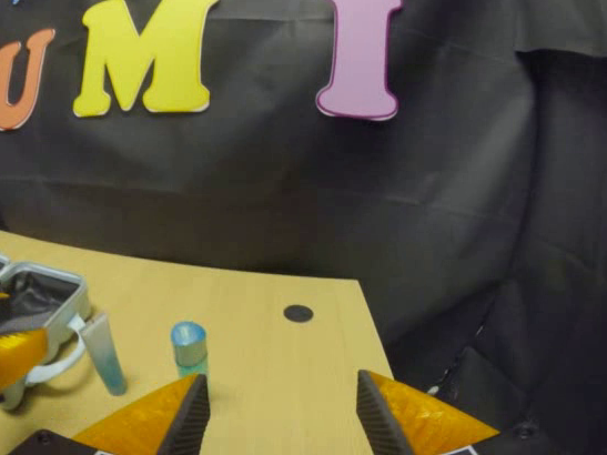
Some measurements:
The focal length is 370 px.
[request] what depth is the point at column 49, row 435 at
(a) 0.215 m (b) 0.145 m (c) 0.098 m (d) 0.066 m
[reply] d
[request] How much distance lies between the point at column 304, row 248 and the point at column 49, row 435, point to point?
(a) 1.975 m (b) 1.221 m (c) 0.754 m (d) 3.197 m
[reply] c
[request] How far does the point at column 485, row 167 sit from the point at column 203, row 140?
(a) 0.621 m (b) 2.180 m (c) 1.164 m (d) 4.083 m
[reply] a
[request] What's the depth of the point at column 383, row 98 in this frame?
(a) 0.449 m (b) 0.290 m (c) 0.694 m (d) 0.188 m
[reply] c
